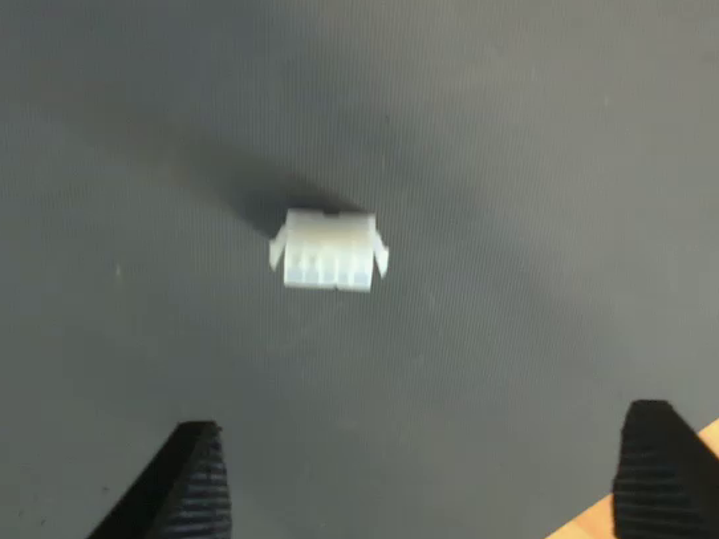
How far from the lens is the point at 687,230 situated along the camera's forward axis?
222mm

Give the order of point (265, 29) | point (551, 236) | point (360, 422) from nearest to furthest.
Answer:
point (265, 29) → point (551, 236) → point (360, 422)

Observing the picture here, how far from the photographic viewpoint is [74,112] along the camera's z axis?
0.680ft

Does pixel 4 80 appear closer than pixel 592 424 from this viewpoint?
Yes

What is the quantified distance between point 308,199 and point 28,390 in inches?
4.14

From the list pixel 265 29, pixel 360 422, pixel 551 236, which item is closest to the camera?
pixel 265 29

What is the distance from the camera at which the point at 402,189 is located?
0.712 feet

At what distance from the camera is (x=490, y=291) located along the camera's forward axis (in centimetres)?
23.2

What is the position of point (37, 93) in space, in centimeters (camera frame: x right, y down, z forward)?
(-8.1, -4.4, 20.5)

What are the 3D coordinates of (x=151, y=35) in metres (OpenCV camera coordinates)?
(-0.051, -0.057, 0.198)

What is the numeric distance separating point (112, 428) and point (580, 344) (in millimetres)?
145

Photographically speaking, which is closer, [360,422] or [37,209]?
[37,209]

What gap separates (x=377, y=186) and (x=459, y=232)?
27mm

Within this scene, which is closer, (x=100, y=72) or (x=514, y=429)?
(x=100, y=72)

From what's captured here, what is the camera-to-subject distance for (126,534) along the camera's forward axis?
9.1cm

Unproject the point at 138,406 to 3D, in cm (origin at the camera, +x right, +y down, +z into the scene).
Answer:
(-6.7, 4.2, 25.0)

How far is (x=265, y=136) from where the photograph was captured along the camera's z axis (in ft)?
0.690

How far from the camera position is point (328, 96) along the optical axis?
20.5 centimetres

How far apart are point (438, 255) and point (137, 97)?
3.55 inches

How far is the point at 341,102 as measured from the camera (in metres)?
0.206

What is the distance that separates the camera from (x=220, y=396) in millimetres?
248

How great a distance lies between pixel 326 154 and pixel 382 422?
0.090m

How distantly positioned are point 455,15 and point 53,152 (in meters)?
0.109
